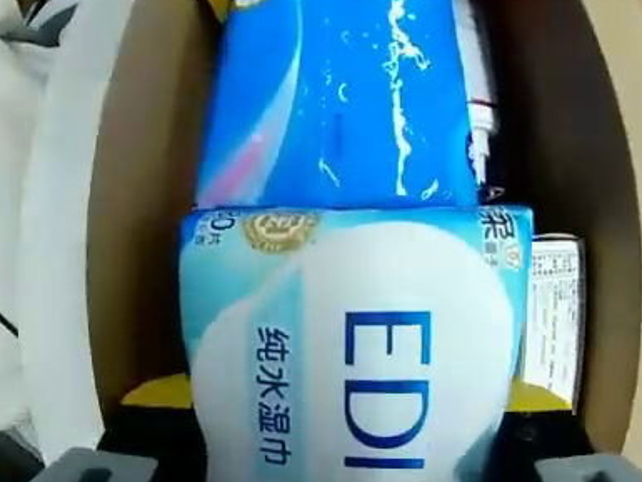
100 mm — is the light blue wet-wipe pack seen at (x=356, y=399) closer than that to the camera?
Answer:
Yes
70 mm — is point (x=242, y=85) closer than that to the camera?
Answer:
No
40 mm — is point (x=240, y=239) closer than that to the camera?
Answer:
No
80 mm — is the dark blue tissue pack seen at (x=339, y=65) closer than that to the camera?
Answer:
No
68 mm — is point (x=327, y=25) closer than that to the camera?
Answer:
No
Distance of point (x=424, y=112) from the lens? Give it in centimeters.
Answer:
10.9 cm
